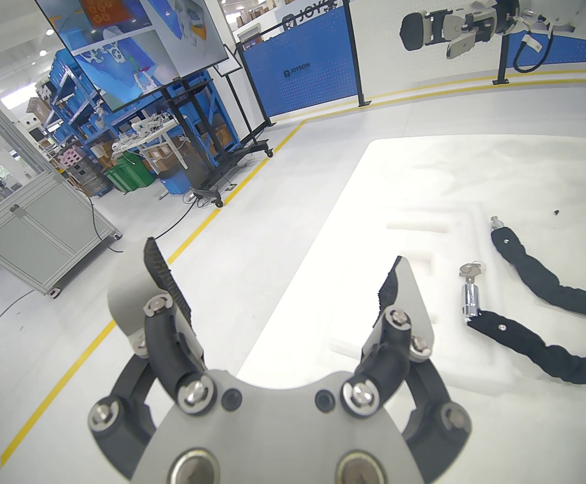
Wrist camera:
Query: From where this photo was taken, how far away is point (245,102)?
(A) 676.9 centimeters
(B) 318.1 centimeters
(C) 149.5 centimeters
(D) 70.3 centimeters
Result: (B) 318.1 centimeters
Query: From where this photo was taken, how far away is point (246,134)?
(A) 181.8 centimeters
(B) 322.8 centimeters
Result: (B) 322.8 centimeters
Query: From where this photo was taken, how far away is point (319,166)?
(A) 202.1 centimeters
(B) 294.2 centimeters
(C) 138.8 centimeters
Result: (A) 202.1 centimeters
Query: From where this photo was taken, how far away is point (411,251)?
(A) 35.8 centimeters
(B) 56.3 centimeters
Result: (A) 35.8 centimeters
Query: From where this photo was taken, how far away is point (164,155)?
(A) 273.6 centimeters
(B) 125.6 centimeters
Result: (A) 273.6 centimeters
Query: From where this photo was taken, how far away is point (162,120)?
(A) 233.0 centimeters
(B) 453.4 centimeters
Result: (A) 233.0 centimeters
